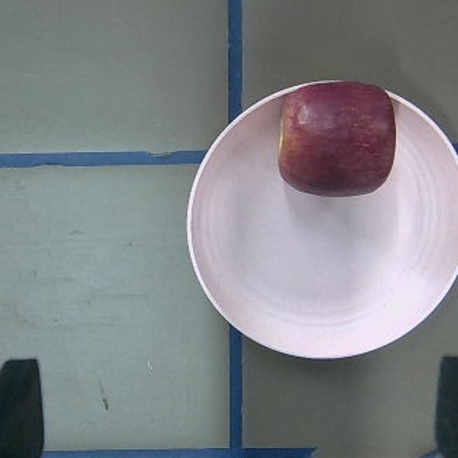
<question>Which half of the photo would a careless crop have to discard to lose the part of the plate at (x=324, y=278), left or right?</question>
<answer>right</answer>
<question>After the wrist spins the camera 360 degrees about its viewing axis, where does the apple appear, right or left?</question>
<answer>right</answer>
